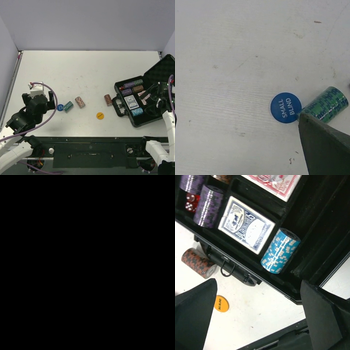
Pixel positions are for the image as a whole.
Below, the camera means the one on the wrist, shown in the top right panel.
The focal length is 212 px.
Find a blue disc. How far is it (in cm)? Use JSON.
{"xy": [285, 107], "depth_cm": 33.4}
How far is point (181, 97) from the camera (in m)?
0.35
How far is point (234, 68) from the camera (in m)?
0.35
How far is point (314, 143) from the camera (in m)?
0.12
